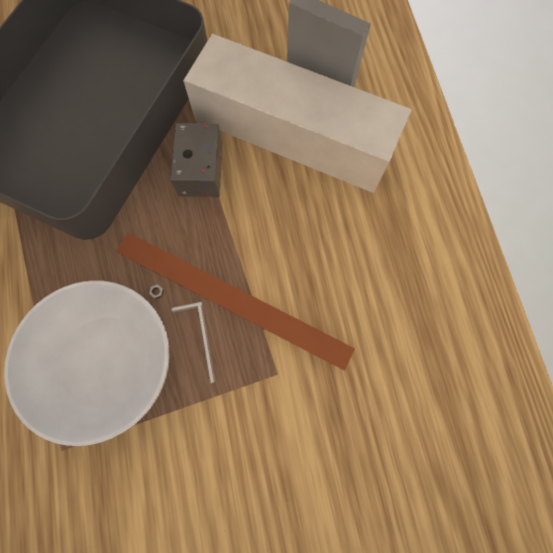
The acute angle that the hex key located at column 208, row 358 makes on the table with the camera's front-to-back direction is 13°.
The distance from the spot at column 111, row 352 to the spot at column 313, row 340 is 8 inches.
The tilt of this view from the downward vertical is 15°.
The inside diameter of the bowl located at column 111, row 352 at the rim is 6 inches.
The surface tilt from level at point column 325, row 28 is 90°.
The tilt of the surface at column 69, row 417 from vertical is 46°.
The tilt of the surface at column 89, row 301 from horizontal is 49°.
